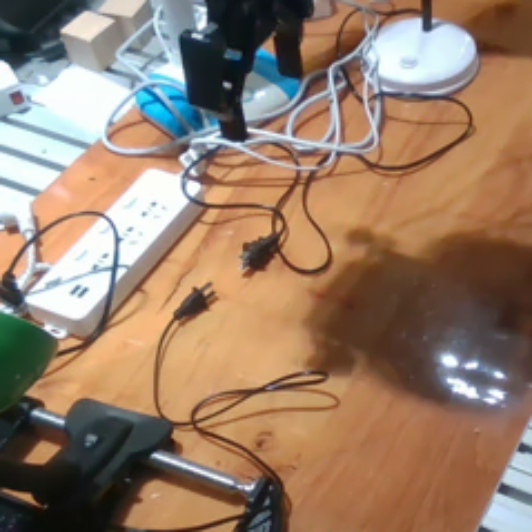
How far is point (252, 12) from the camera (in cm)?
76.1
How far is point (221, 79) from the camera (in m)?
0.75
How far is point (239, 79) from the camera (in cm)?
77.3
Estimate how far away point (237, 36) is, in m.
0.76
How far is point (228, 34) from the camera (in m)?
0.75
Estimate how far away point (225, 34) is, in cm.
74.9
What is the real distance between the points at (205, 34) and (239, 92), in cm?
5.7
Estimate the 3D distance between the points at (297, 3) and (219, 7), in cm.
10.6
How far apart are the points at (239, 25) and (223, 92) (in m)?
0.05
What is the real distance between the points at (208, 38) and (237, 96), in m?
0.06
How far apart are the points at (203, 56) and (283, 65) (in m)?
0.13
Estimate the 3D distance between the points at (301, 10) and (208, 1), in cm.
11.4
